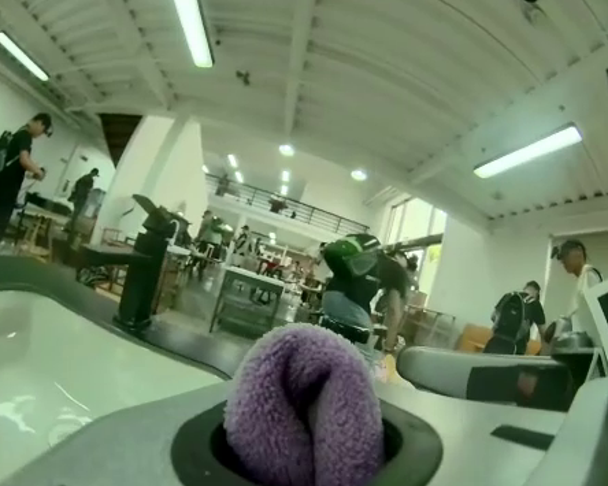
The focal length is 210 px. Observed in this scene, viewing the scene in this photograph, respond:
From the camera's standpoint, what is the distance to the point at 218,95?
98.08 inches

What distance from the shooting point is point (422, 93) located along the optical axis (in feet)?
5.57

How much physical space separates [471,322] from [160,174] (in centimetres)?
544.2

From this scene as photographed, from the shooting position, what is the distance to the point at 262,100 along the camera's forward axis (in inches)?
97.77

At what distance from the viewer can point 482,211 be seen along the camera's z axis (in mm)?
3103

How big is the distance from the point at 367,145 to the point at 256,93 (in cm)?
163.8

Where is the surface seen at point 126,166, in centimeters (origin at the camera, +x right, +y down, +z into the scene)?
(-282.1, -132.3, 266.7)

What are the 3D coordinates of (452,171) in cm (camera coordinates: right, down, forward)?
(210.4, -106.1, 258.1)

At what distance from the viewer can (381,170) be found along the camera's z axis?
2.95m

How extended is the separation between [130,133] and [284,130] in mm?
3183

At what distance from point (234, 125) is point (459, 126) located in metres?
2.79

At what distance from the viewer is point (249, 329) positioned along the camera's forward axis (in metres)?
2.40

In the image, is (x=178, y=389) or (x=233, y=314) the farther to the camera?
(x=233, y=314)

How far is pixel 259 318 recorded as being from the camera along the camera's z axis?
2461 millimetres

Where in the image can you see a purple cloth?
(306, 419)

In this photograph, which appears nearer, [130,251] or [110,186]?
[130,251]

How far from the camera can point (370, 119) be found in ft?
7.62

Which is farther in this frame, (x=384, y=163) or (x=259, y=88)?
(x=384, y=163)
